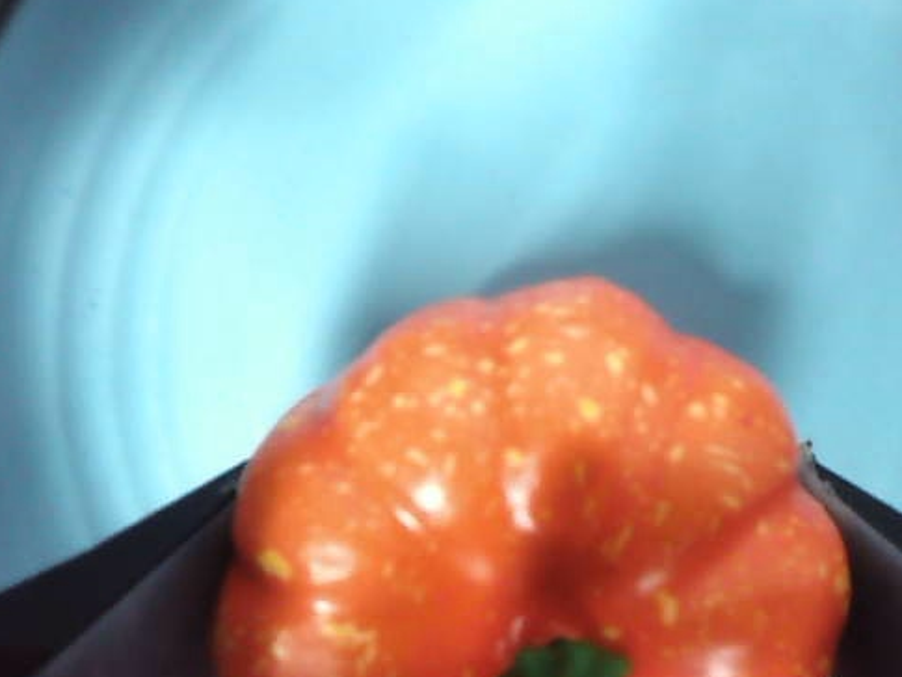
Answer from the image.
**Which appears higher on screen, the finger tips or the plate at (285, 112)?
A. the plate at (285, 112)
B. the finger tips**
A. the plate at (285, 112)

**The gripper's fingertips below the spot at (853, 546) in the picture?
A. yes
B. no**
B. no

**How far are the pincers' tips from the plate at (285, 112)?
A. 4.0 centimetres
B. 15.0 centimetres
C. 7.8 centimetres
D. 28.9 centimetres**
C. 7.8 centimetres

